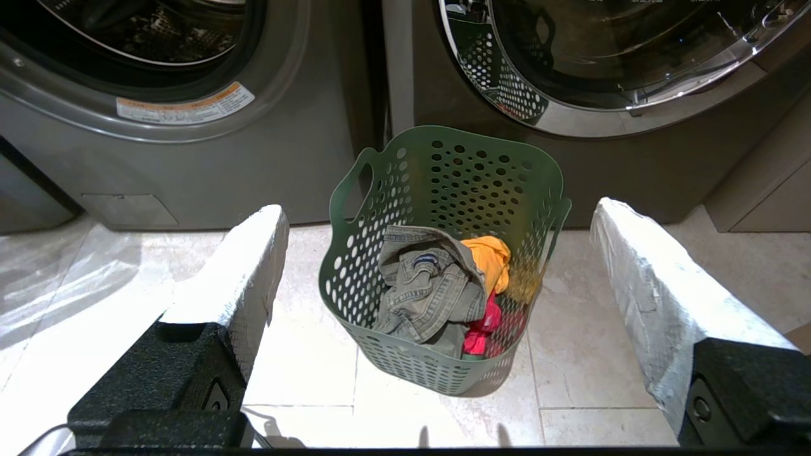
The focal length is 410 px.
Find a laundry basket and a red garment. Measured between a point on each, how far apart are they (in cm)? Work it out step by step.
Laundry basket: pixel (469, 184), depth ≈ 78.3 cm
Red garment: pixel (483, 327), depth ≈ 73.9 cm
Gap across the image ≈ 26.3 cm
Depth gap = 78.3 - 73.9 = 4.4 cm
Straight-line distance = sqrt(gap across the image^2 + depth gap^2) = sqrt(26.3^2 + 4.4^2) = 26.7 cm
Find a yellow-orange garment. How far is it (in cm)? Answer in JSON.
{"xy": [488, 247], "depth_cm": 79.9}
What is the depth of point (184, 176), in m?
0.810
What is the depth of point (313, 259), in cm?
92.5
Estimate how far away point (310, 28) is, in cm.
58.7
